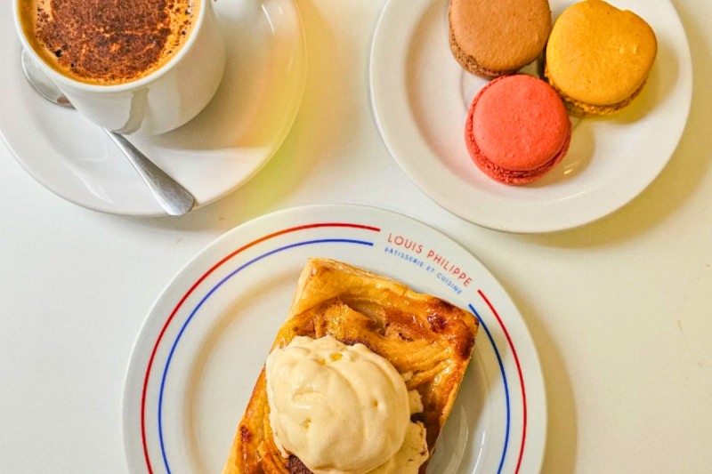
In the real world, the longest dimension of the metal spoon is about 10.4 centimetres.
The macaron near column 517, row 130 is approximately 5.2 centimetres in width.
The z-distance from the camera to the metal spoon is 40.2 centimetres.
